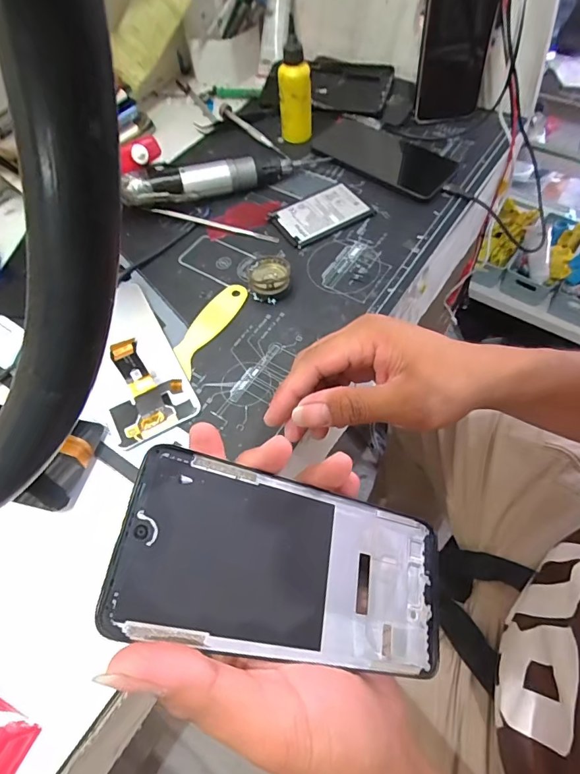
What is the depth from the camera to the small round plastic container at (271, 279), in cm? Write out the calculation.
Edge pixels: (271, 256), (270, 303)
Physical span parallel to the image plane ≈ 4.4 cm
Span in the image = sqrt((271 - 270)^2 + (303 - 256)^2) = 47 px
Focal length ≈ 430 px
Depth = focal length * physical span / span in the image = 430 * 4.4 / 47 = 40.3 cm
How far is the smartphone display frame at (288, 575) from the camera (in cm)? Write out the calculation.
Edge pixels: (116, 540), (438, 580)
Physical span parallel to the image plane ≈ 14.9 cm
Span in the image = sqrt((438 - 116)^2 + (580 - 540)^2) = 324 px
Depth = focal length * physical span / span in the image = 430 * 14.9 / 324 = 19.8 cm
